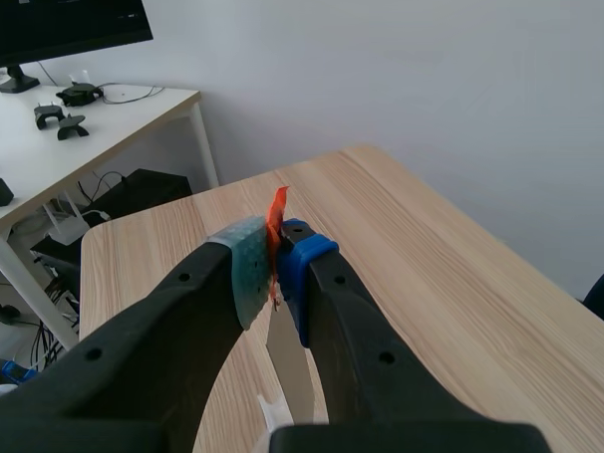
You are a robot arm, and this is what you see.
the surface at (x=116, y=86) range from camera - 1296 millimetres.
the white desk at (x=86, y=122) z distance from camera - 1083 millimetres.
depth at the surface at (x=92, y=7) - 1004 millimetres.
